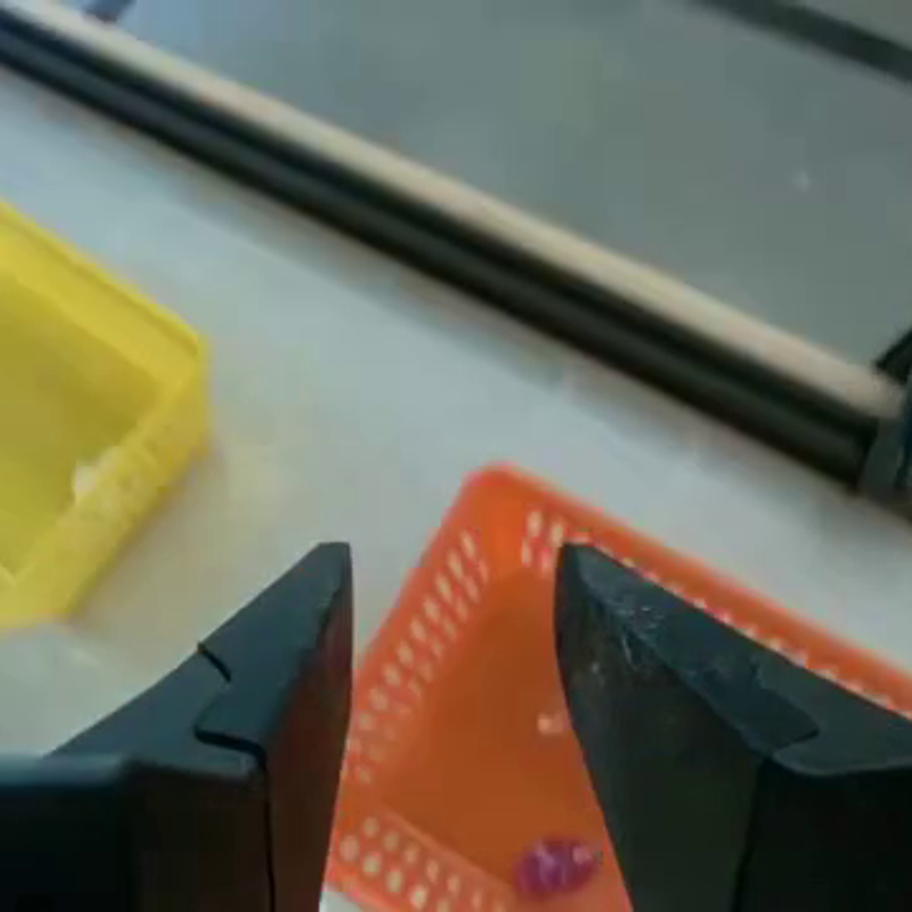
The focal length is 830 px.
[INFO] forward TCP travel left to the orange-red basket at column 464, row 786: 0.10 metres
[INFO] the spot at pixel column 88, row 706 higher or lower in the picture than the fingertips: lower
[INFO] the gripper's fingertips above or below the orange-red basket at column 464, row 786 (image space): above
